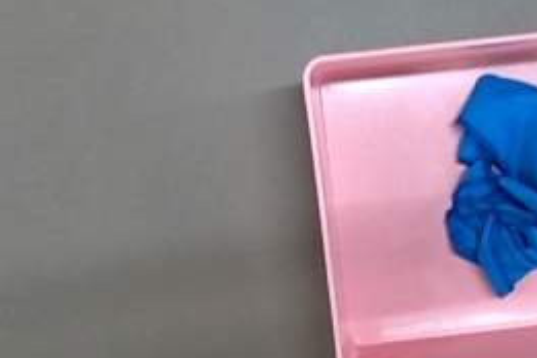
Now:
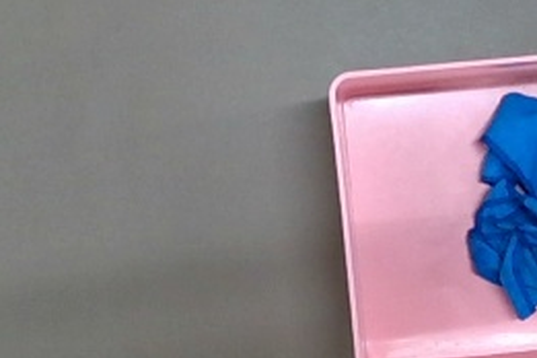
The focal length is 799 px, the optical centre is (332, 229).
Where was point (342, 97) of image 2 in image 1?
[317, 82]
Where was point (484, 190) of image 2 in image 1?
[461, 171]
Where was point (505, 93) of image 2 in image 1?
[480, 75]
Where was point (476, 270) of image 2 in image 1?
[454, 250]
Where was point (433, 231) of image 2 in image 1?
[411, 212]
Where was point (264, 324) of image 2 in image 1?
[247, 306]
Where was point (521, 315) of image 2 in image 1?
[500, 293]
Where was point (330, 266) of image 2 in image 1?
[311, 248]
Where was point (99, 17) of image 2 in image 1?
[78, 6]
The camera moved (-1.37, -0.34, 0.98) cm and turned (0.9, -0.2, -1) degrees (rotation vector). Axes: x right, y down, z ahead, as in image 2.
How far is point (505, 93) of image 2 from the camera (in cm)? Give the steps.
Same point in image 1: (480, 75)
Lens distortion: small
With the camera's turn undone = (480, 75) rotated by (-0.9, 0.2, 1) degrees = (485, 91)
Parallax in x = 485 - 505 = -20 px
Pixels from centre = 485 - 332 = 153 px
Depth = (focal length * move right - pixels from centre * move ahead) / parallax = (799 * (-1.37) - 153 * 0.98) / (-20) = (-1094.63 - 149.94) / (-20) = -1244.57 / (-20) = 62.2 cm
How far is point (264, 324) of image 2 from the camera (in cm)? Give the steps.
Same point in image 1: (247, 306)
Lens distortion: small
With the camera's turn undone = (247, 306) rotated by (-0.9, 0.2, 1) degrees = (248, 317)
Parallax in x = 248 - 264 = -16 px
Pixels from centre = 248 - 332 = -84 px
Depth = (focal length * move right - pixels from centre * move ahead) / parallax = (799 * (-1.37) - (-84) * 0.98) / (-16) = (-1094.63 - (-82.32)) / (-16) = -1012.31 / (-16) = 63.3 cm
